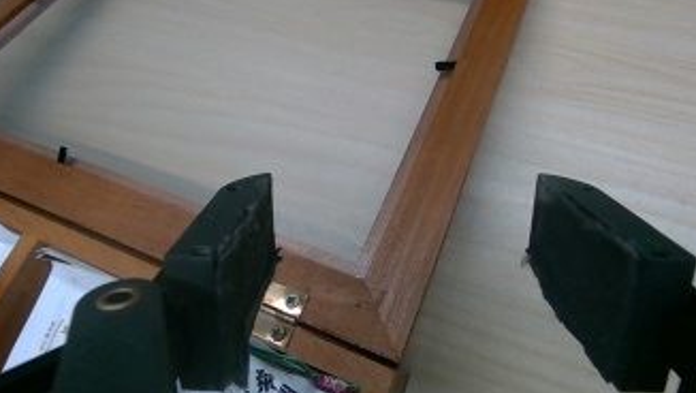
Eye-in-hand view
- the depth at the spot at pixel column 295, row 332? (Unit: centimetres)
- 13.0 cm.
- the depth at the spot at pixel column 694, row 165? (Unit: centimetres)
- 17.3 cm.
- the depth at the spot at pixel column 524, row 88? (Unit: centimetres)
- 20.0 cm.
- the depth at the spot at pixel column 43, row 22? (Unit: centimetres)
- 27.9 cm.
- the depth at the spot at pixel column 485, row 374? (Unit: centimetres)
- 16.4 cm.
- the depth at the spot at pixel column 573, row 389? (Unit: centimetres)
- 15.7 cm.
